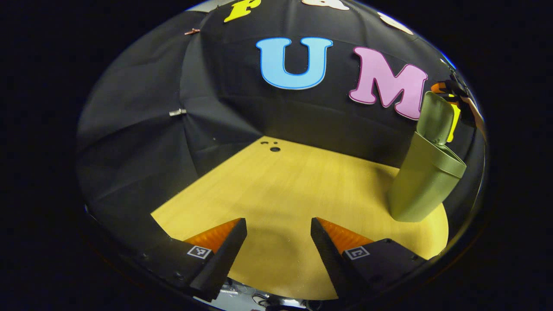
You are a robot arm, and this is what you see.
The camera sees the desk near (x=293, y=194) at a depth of 439 millimetres.
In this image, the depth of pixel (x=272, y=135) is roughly 789 millimetres.
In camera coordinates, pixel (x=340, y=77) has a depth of 429 millimetres.
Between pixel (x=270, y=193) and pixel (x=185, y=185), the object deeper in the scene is pixel (x=185, y=185).
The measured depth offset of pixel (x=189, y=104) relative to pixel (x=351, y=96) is 125 millimetres.
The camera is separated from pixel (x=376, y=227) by 299 millimetres.
